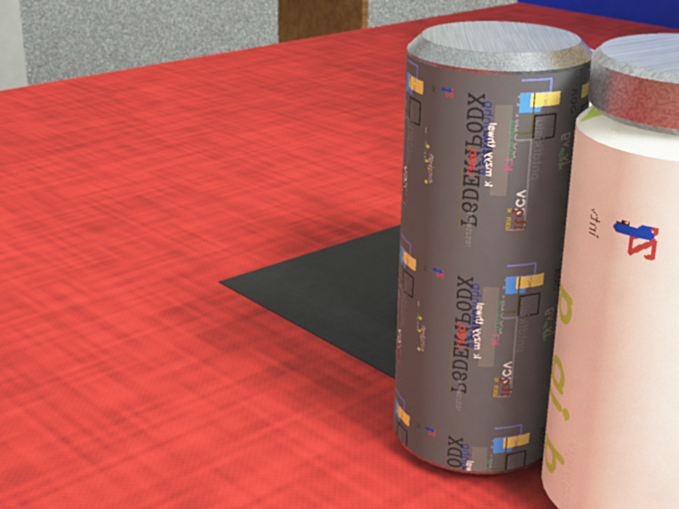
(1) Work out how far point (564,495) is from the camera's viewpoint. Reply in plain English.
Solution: The z-distance from the camera to point (564,495) is 0.315 m.
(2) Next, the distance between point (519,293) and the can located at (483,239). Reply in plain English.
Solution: The can located at (483,239) lies at a distance from point (519,293) of about 0.020 m.
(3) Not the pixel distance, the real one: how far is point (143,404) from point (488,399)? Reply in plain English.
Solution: The 3D distance between point (143,404) and point (488,399) comes to 0.126 m.
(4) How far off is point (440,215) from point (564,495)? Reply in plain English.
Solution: The estimated distance from point (440,215) to point (564,495) is 0.088 m.
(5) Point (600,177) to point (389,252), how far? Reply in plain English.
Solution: A string stretched from point (600,177) to point (389,252) would measure 0.240 m.
